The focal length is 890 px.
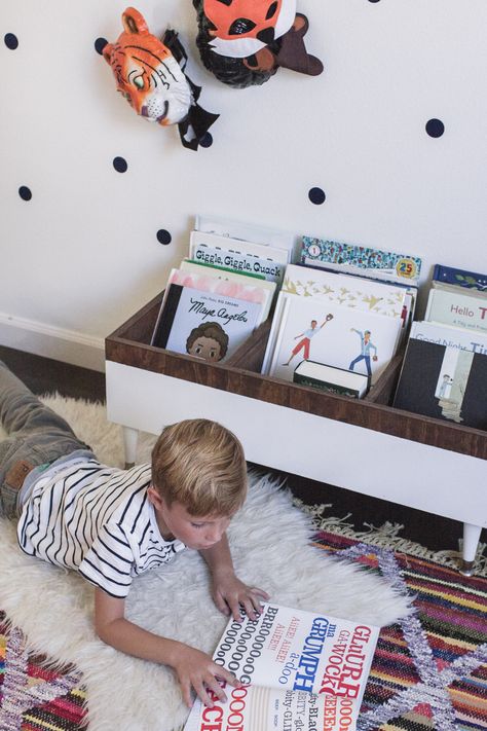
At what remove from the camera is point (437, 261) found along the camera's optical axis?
1.72 metres

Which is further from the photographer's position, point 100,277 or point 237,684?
point 100,277

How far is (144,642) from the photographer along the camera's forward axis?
138cm

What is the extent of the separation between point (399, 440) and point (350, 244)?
44 centimetres

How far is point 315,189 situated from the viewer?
1749 mm

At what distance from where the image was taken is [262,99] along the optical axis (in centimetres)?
171

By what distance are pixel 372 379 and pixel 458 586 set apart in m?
0.41

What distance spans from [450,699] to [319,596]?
0.28 meters

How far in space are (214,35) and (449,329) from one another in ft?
2.22

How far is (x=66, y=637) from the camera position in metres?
1.45

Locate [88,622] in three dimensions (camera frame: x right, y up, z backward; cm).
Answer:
(-26, -43, -148)

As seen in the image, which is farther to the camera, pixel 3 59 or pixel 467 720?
pixel 3 59

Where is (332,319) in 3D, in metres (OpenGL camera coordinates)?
(0.17, 0.09, -1.73)

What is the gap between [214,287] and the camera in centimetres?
181

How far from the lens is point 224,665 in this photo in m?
1.40

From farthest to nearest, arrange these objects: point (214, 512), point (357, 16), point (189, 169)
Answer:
point (189, 169) → point (357, 16) → point (214, 512)

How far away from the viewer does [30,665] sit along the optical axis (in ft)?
4.66

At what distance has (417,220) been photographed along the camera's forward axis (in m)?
1.69

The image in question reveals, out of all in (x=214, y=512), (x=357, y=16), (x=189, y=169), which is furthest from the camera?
(x=189, y=169)

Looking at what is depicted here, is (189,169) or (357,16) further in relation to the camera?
(189,169)

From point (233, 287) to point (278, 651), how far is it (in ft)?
2.38

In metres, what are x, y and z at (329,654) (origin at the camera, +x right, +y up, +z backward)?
(0.14, -0.47, -1.43)

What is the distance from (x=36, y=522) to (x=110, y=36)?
38.2 inches
